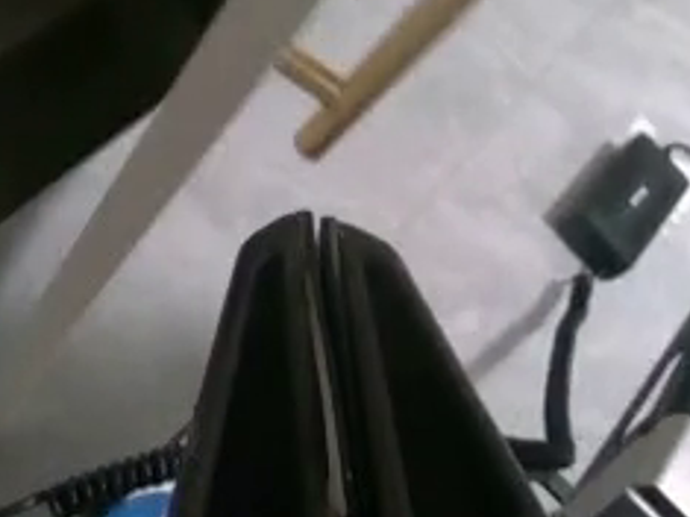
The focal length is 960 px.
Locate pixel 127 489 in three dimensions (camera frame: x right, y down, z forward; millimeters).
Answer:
(-132, 139, 560)

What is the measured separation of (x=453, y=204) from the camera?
45.02 inches

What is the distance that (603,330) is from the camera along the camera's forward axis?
3.975 feet

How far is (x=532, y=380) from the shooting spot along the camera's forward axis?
1116mm

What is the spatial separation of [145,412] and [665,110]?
970 millimetres

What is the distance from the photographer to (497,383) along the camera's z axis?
3.567 feet

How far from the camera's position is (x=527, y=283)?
117.6cm

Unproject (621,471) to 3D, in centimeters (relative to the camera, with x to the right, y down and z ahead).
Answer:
(13.8, 10.8, 49.6)

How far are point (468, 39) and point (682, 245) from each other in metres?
0.41

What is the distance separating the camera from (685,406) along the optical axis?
1.708 feet

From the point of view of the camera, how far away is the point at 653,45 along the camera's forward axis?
150.4 cm

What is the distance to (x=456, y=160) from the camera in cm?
116.8

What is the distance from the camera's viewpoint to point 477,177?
118.2cm

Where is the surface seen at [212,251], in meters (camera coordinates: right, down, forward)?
(-0.131, -0.006, 0.919)
